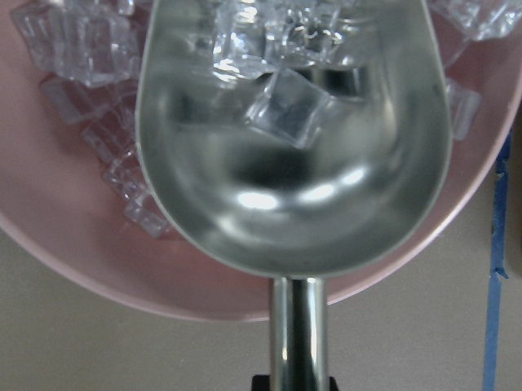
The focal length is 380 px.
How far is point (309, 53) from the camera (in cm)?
13.5
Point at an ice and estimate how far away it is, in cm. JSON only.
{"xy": [465, 101], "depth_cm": 14.4}
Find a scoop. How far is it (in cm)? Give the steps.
Position in the image: (298, 216)
Edges: (154, 195), (435, 195)
Apparent span = 435 - 154 = 281 px
Real span: about 8.7 cm
Depth = focal length * real span / apparent span = 380 * 8.7 / 281 = 11.8 cm
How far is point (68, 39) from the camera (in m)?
0.14
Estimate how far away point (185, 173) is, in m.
0.12
